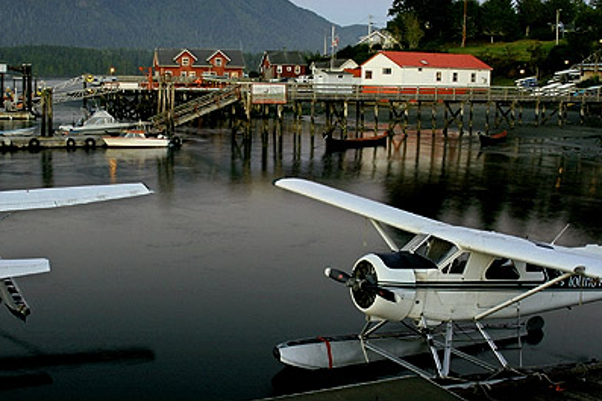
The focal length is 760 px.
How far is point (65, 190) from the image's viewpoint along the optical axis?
16.1 meters

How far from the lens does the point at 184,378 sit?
13371mm

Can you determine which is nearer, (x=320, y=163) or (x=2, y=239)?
(x=2, y=239)

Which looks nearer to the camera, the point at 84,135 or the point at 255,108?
the point at 84,135

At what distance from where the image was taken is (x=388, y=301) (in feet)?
36.7

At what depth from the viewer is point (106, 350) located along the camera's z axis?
572 inches

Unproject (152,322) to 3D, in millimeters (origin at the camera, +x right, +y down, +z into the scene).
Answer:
(-3163, 2593, 16101)

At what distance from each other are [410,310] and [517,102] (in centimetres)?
5834

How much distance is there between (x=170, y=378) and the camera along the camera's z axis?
13335 mm

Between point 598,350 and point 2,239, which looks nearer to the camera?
point 598,350

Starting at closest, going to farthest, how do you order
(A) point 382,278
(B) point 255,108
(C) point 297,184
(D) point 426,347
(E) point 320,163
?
(A) point 382,278 < (D) point 426,347 < (C) point 297,184 < (E) point 320,163 < (B) point 255,108

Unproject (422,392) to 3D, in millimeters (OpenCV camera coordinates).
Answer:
(992, 1577, 6359)

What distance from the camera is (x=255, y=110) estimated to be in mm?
73600

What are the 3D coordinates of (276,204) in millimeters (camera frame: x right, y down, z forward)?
(-983, 150, 30416)

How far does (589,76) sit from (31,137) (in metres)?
51.2

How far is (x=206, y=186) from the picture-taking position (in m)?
34.5

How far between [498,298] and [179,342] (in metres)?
6.33

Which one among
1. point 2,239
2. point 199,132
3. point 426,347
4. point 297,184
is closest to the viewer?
point 426,347

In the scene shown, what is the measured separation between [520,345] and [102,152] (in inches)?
1441

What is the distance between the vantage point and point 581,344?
15.8 m

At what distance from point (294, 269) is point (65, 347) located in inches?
297

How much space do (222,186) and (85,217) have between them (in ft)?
30.1

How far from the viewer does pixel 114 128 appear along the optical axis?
51.9m
